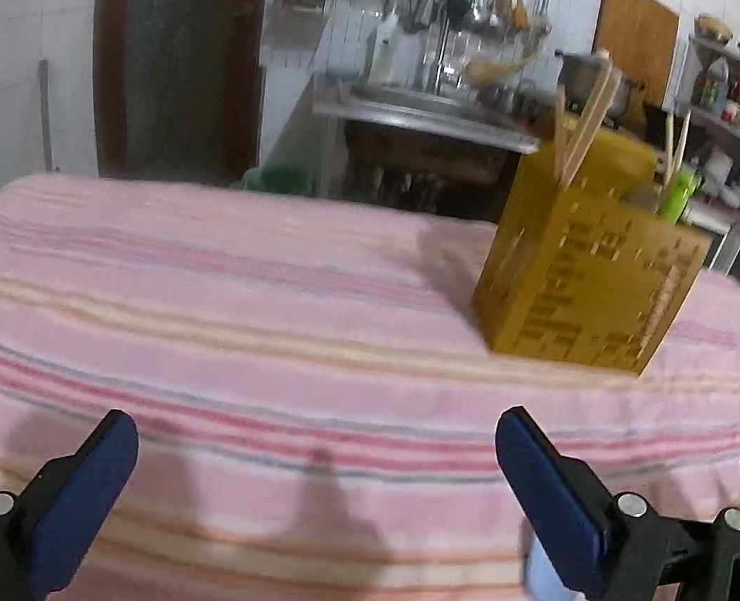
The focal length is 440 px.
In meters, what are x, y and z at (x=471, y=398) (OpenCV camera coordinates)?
(0.063, 0.060, 0.259)

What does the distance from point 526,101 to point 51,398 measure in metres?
1.541

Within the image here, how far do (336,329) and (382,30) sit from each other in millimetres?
1298

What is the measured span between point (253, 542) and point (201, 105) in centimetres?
155.1

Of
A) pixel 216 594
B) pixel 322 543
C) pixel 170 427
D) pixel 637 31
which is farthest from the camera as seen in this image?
pixel 637 31

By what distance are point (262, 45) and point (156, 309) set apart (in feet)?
4.371

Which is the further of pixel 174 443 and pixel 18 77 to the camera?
pixel 18 77

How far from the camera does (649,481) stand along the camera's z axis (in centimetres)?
22.3

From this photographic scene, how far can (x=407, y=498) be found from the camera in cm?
19.7

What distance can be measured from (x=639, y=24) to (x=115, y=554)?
80.41 inches

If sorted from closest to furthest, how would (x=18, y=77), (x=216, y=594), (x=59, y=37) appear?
(x=216, y=594) < (x=18, y=77) < (x=59, y=37)

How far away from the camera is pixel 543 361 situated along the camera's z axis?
0.304m

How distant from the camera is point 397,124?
1.002 metres

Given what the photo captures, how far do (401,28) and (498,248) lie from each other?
4.017 feet

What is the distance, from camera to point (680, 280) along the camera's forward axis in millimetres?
269

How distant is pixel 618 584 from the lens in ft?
0.162

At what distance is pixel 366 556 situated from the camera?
168mm

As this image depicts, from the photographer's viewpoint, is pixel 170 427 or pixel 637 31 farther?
pixel 637 31

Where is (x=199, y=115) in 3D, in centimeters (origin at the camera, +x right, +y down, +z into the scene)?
(-59.9, -67.2, 138.9)

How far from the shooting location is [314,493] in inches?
7.43

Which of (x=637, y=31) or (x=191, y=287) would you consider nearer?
(x=191, y=287)

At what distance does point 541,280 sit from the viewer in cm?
27.2

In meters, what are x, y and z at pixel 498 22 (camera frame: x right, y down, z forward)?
(0.461, -0.916, 1.207)
